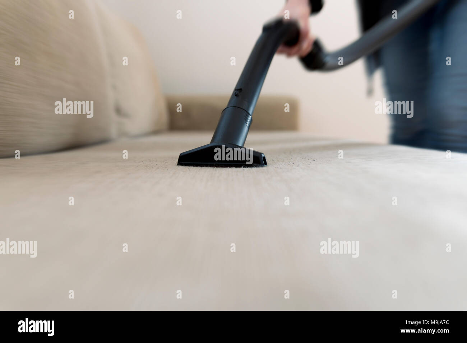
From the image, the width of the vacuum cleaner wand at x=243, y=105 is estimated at 4 centimetres.
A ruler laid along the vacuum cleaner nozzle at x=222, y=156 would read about 13 centimetres.
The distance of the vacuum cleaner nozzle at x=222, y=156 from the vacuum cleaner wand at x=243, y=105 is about 12 centimetres.
